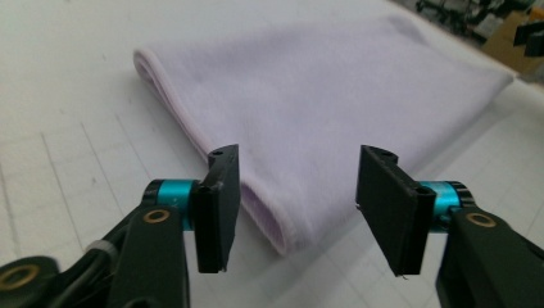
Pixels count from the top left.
(1) Is the towel at column 321, row 82 further away from the camera than point column 403, row 27?
Solution: no
(2) Work out how far point column 105, row 254 is from the camera's viewpoint. (Unit: cm)
Solution: 6.1
(3) From this vantage point, how far off is point column 75, row 46? (Unit: cm)
Solution: 21.5
(4) Point column 118, row 247 is how far from the camera? (Unit: cm)
Solution: 6.4
(5) How much further away from here is point column 217, row 59 than point column 440, row 217? (Unit: cm)
Solution: 14.3
(6) Camera distance of point column 110, row 202? (Unit: cm)
Solution: 14.1
(7) Based on this photo, what's the distance between point column 440, row 217 and the towel at column 321, row 82? (Unit: cm)
Solution: 18.9
